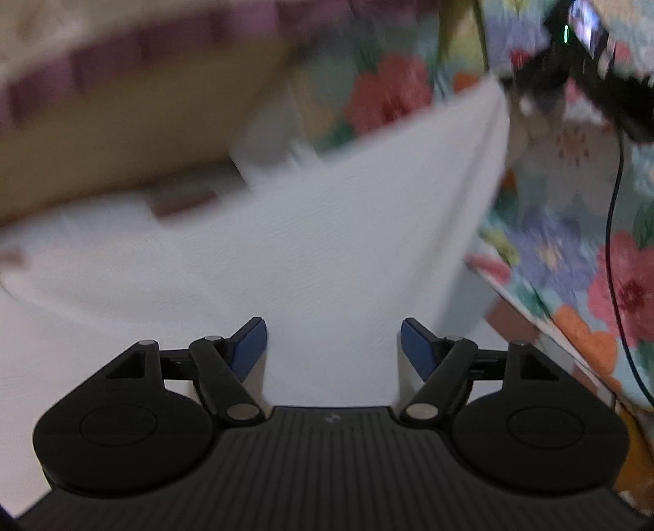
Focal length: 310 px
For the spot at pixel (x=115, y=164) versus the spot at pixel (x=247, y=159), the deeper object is the spot at pixel (x=247, y=159).
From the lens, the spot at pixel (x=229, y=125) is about 25.4 cm away.
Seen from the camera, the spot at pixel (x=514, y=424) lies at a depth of 5.3 cm.
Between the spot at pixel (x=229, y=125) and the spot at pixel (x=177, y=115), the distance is 5.7 cm.
